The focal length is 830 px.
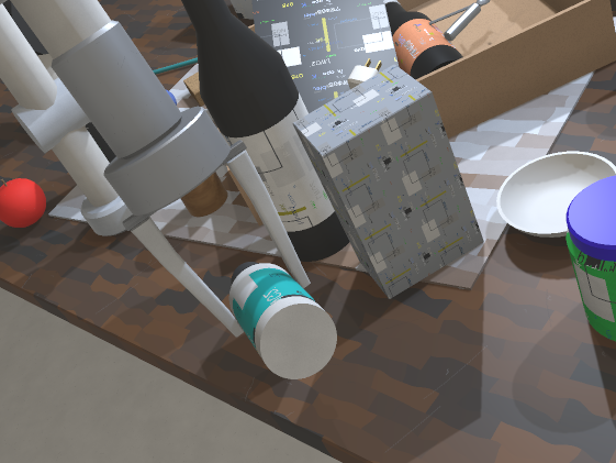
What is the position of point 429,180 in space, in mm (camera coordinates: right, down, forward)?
(97, -40, 660)

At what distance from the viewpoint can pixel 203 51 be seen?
2.190 feet

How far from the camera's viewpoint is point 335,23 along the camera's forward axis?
941 mm

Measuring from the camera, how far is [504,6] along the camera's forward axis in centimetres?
99.1

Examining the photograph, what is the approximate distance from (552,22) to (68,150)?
0.51 m

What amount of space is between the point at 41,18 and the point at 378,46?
0.49 metres

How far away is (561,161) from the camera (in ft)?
2.37

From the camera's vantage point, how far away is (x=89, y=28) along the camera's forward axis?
0.49 m

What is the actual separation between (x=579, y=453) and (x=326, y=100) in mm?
470

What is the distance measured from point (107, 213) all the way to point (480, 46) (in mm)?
461

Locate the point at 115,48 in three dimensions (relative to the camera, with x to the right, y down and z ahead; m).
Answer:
(-0.115, -0.109, 0.501)

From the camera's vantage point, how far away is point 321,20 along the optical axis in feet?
3.10

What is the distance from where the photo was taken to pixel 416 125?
24.80 inches

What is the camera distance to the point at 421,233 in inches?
26.92

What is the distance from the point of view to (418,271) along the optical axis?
70.3 centimetres

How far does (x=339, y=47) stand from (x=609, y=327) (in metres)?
0.47

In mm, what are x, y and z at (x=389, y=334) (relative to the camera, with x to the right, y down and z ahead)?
(67, 85, 682)
